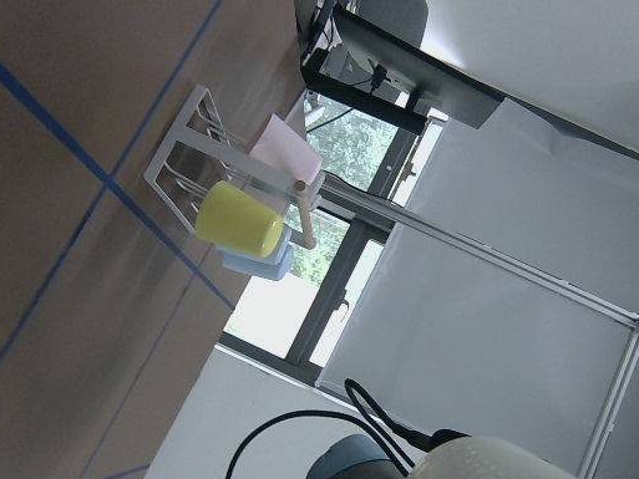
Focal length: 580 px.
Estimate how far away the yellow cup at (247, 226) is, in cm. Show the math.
Actual size: about 9.4 cm
Edge pixels: (202, 204), (277, 241)
Apparent size = sqrt((277 - 202)^2 + (241 - 204)^2) = 84 px
Depth = focal length * actual size / apparent size = 580 * 9.4 / 84 = 64.9 cm
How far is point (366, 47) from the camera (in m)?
1.035
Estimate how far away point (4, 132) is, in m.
0.427
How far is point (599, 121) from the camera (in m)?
2.838
